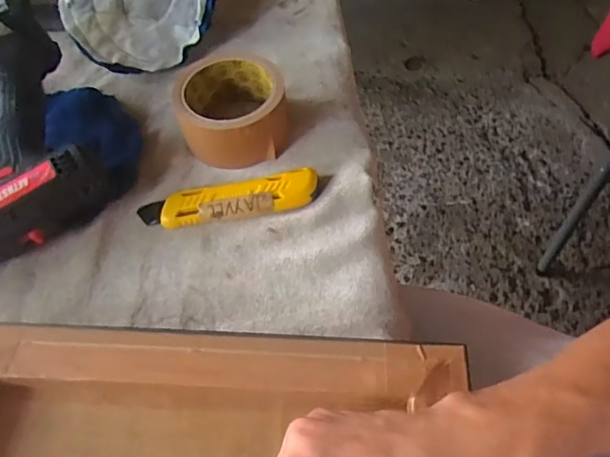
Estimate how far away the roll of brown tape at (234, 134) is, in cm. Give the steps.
Opposite edges: (174, 111), (288, 111)
True span ≈ 10.0 cm
Span in the image = 288 − 174 = 114 px
Focal length ≈ 520 px
Distance = focal length × true span ÷ span in the image = 520 × 10.0 ÷ 114 = 45.6 cm
